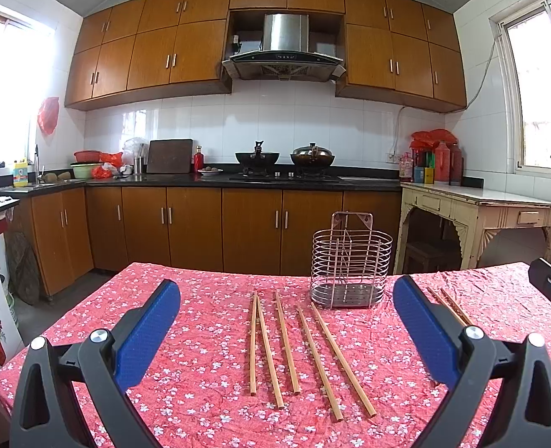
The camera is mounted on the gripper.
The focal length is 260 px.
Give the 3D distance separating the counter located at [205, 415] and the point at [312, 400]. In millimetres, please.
Close to 120 mm.
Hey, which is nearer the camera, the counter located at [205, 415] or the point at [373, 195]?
That's the counter located at [205, 415].
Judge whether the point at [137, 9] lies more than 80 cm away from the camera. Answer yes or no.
yes
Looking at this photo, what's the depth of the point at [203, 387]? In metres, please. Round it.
0.25 m, roughly.
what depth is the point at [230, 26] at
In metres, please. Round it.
It's 1.51 m away.
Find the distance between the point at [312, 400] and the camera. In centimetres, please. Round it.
Looks like 24 cm.
